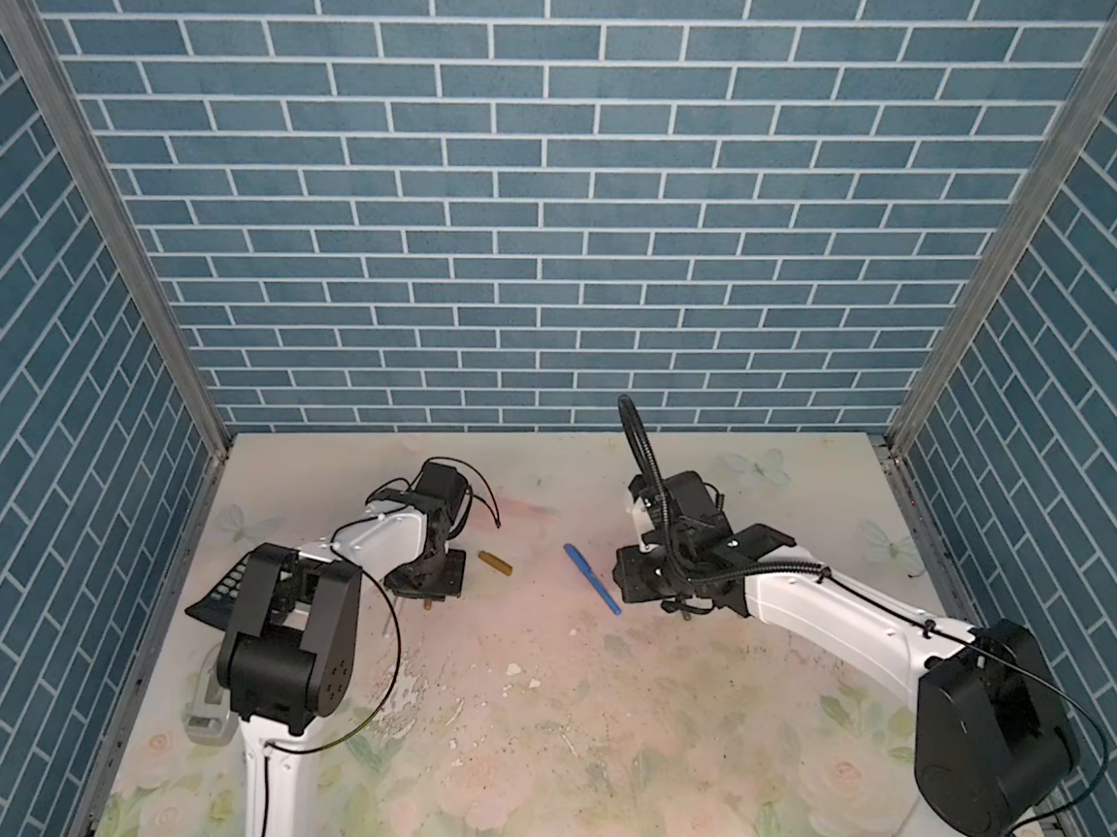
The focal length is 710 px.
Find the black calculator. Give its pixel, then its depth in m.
(214, 609), 0.986 m
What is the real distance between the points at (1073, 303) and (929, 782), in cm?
69.5
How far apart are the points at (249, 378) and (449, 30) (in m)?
0.62
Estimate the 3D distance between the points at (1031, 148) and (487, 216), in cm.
69.2
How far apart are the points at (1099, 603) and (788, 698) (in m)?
0.37
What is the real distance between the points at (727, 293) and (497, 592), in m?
0.55
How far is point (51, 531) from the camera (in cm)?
83.9
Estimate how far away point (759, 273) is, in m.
1.03
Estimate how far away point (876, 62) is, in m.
0.82
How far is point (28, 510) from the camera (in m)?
0.80
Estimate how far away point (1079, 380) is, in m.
0.87
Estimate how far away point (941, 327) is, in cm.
110.5
